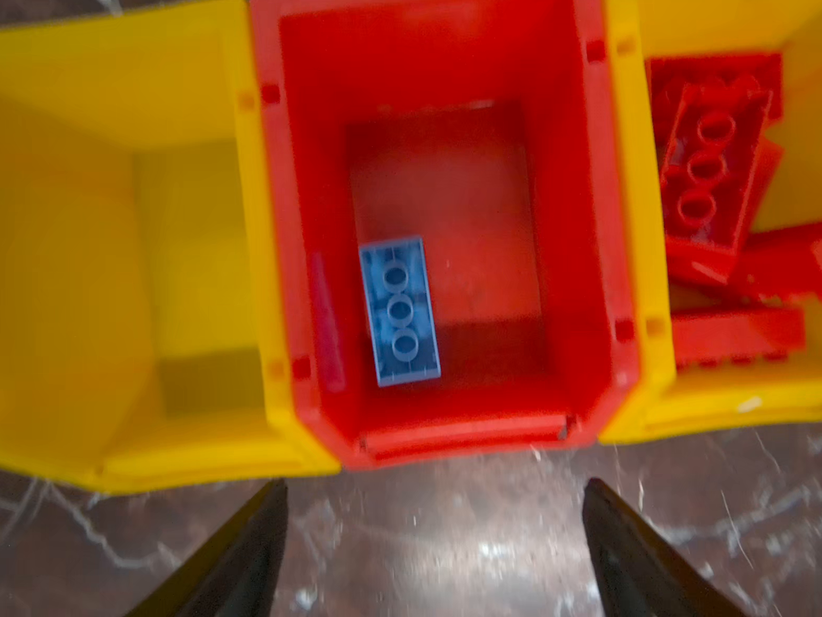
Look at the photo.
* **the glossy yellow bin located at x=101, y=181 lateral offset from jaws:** Left: 16.6 cm
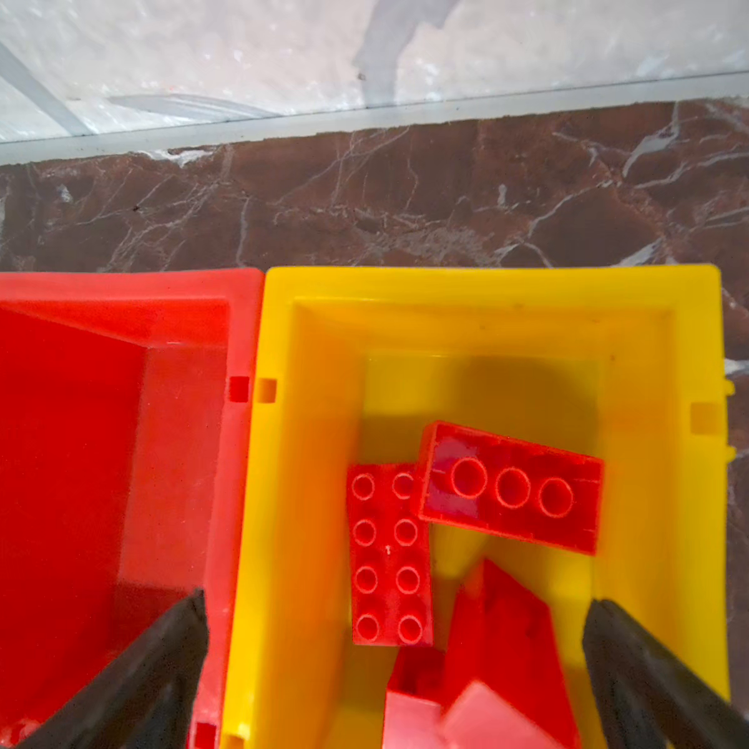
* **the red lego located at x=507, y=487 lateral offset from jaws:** Right: 4.1 cm
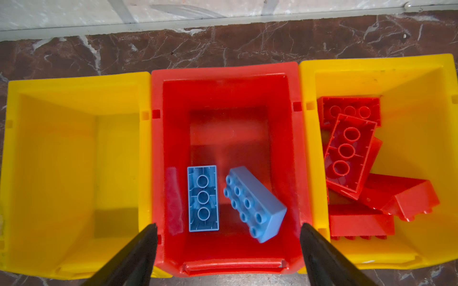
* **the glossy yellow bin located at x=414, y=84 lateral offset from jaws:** Right: 17.0 cm
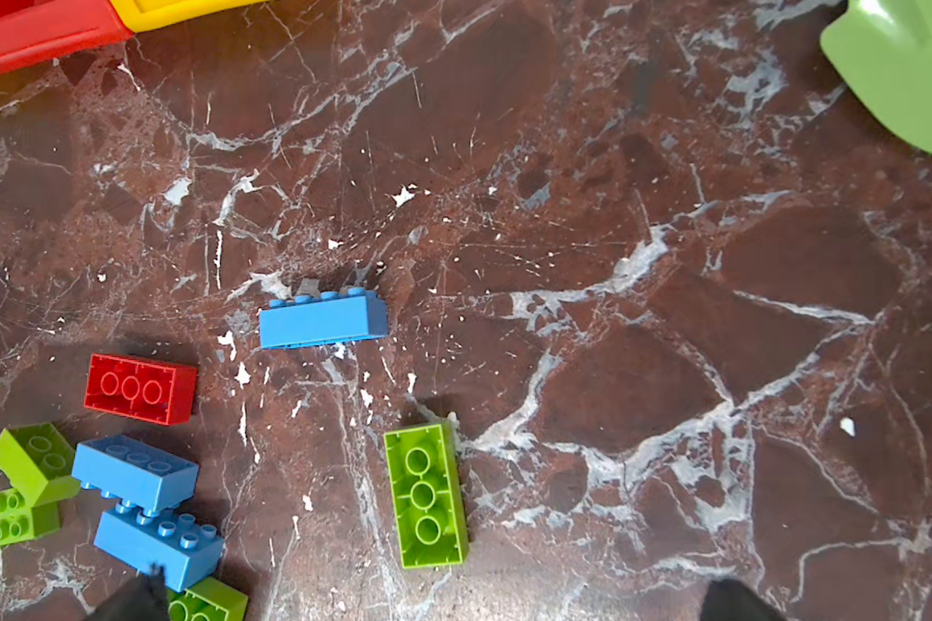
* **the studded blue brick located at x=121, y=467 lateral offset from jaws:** Left: 17.3 cm
